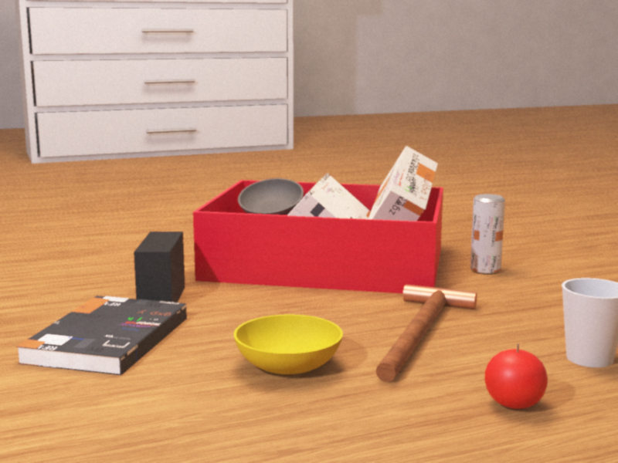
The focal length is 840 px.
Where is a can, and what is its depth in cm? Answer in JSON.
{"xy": [487, 234], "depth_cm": 143.8}
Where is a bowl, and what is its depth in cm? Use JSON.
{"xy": [288, 340], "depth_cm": 111.7}
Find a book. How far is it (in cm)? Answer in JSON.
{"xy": [103, 335], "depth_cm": 110.7}
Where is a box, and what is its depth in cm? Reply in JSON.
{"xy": [405, 188], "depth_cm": 141.7}
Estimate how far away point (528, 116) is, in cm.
393.7
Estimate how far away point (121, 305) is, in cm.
122.5
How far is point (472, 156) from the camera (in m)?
2.765
